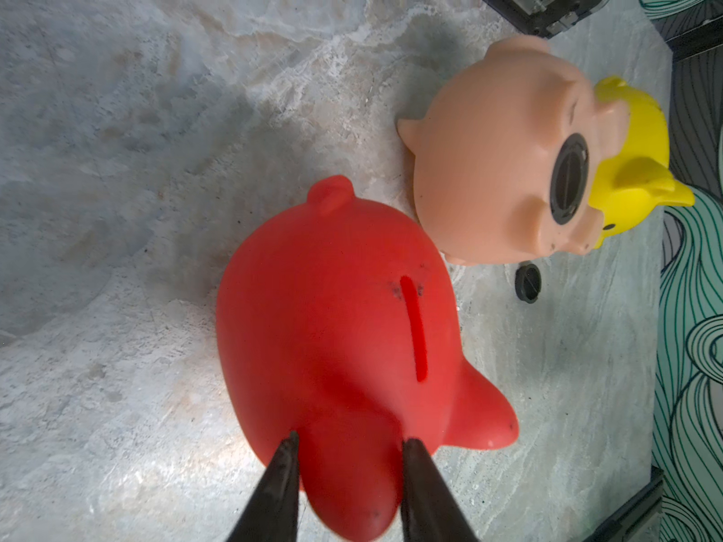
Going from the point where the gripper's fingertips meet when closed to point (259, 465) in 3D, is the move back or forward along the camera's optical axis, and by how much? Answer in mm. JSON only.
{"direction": "forward", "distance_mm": 85}

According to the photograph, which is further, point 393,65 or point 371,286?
point 393,65

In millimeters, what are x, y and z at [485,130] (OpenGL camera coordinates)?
(66, 71, -170)

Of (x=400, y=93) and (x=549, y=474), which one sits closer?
(x=400, y=93)

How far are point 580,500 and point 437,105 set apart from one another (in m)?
0.50

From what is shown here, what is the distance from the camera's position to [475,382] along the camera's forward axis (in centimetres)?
12.6

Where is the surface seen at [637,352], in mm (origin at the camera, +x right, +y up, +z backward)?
(441, -123, -510)

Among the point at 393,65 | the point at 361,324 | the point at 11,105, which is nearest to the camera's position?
the point at 361,324

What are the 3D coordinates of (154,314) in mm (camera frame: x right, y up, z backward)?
(-105, -20, -146)

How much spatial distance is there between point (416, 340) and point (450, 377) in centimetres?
2.6

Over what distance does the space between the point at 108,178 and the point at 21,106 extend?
3.8 centimetres

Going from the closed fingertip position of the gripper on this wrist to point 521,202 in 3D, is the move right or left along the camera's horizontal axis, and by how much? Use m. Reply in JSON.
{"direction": "right", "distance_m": 0.088}

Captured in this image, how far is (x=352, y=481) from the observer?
3.20 inches

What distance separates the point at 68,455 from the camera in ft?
0.42

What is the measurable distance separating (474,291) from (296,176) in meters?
0.18

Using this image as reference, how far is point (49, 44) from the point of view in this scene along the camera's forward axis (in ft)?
0.41

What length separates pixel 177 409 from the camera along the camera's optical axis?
0.15 m

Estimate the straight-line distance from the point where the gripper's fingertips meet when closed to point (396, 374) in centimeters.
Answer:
2.7

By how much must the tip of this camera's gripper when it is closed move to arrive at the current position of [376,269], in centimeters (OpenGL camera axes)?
(1.0, 5.3, -1.0)

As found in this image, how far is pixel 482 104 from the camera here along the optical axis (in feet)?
0.56

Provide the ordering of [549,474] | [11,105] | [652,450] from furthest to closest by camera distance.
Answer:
1. [652,450]
2. [549,474]
3. [11,105]

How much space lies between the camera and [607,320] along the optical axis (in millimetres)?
440

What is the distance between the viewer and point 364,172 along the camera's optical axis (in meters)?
0.21

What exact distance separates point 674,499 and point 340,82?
83.7 cm

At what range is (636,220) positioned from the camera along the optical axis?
0.24 m

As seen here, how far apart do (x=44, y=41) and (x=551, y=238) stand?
24.9cm
